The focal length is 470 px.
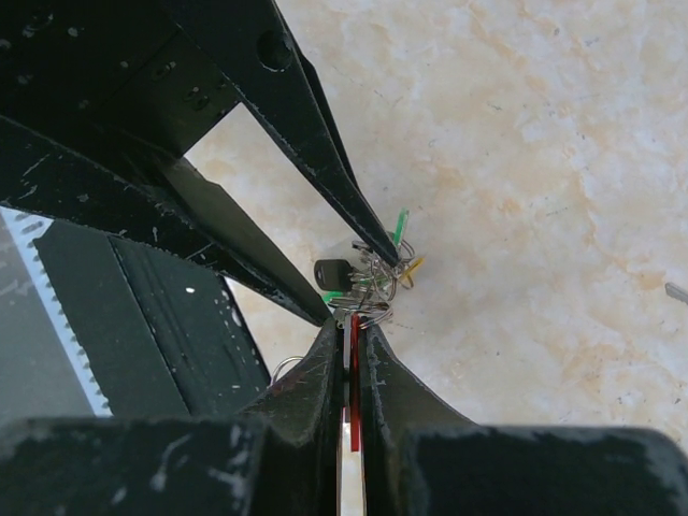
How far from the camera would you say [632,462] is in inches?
1.20

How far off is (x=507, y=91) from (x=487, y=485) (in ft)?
1.127

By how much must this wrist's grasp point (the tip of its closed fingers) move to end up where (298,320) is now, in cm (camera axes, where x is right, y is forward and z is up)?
(-3.6, 19.4, -2.5)

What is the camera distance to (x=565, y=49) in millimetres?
323

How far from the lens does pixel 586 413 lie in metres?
0.324

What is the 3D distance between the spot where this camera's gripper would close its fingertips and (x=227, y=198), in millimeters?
64

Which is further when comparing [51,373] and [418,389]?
[51,373]

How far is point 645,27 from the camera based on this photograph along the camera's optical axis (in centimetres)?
31.8

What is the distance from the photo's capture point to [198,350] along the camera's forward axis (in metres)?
0.347

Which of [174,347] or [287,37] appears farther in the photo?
[174,347]

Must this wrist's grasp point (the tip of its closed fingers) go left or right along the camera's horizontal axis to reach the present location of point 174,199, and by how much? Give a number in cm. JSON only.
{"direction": "left", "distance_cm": 4.7}

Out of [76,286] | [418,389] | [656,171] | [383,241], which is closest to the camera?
[418,389]

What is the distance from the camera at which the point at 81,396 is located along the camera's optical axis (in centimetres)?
35.2

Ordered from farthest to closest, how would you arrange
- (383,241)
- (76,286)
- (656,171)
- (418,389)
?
(76,286), (656,171), (383,241), (418,389)

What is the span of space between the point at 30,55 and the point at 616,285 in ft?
1.142

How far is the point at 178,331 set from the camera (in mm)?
347

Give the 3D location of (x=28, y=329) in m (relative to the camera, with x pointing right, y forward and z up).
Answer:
(-0.235, 0.355, -0.053)

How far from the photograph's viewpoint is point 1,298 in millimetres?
356

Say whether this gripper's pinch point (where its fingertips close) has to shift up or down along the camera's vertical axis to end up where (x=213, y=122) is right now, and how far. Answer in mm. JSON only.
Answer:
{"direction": "up", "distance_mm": 68}

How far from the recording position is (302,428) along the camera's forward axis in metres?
0.068

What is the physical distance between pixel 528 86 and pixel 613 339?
7.52 inches

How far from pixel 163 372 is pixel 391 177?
8.61 inches

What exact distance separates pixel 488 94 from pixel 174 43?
0.263 metres

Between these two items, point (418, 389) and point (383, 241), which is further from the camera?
point (383, 241)

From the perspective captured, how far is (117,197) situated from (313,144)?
1.90 inches

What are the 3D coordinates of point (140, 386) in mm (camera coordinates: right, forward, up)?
(-149, 346, -94)

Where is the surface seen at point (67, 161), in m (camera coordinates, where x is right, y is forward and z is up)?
(-0.058, 0.099, 0.020)
